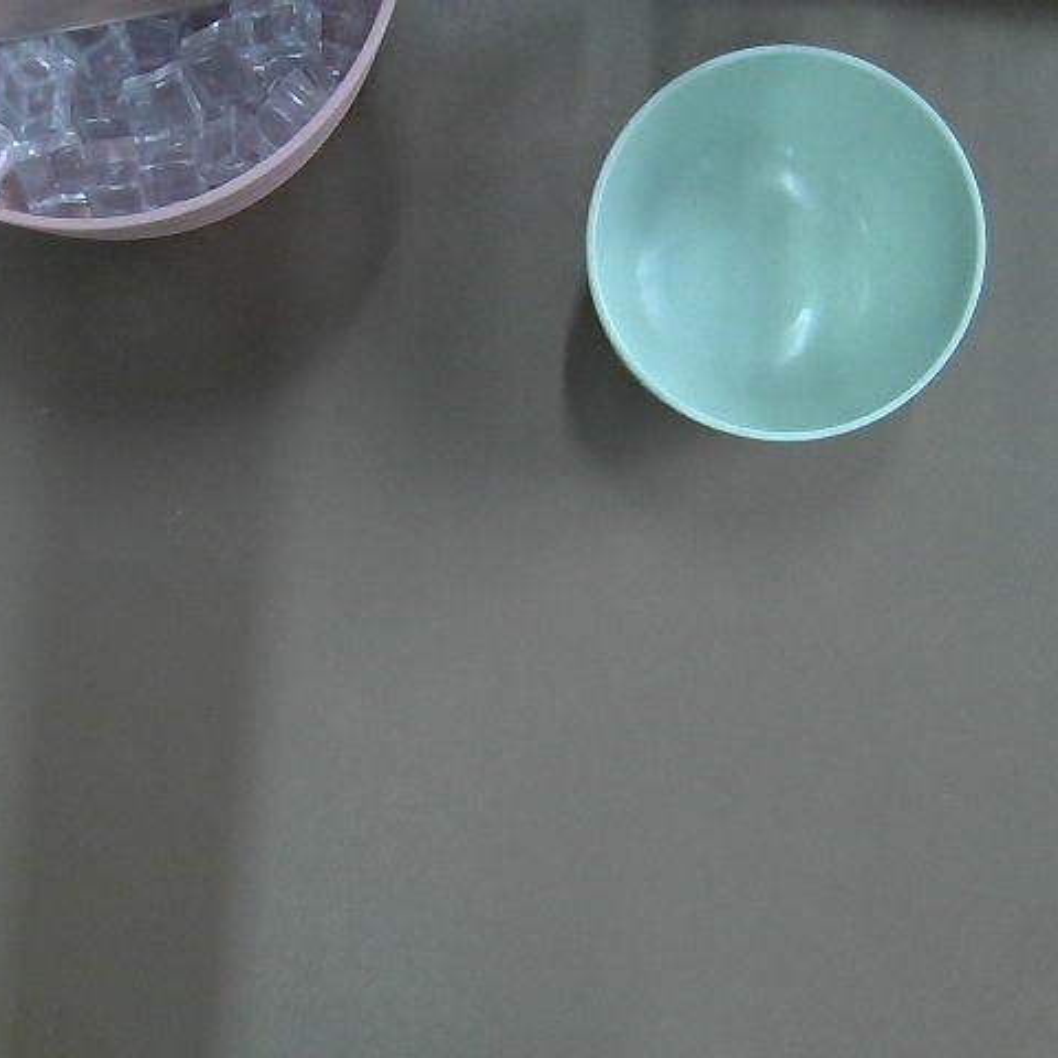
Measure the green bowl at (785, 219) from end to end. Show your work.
Physical span: about 13.5 cm
Opposite edges: (587, 243), (984, 243)
Span in pixels = 984 - 587 = 397 px
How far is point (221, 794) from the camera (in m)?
0.405
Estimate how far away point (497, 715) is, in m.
0.405
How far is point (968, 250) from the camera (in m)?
0.350
